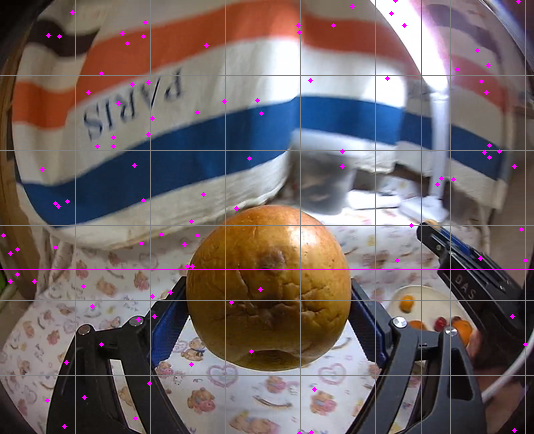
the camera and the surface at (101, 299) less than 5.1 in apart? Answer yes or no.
no
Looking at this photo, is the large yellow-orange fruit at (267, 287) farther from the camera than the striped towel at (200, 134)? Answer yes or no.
no
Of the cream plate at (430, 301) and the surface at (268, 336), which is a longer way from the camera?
the cream plate at (430, 301)
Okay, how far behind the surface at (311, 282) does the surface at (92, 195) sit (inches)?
4.1 in
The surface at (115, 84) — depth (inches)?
5.3 in
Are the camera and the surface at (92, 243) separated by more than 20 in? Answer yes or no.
no
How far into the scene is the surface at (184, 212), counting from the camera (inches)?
8.2 in
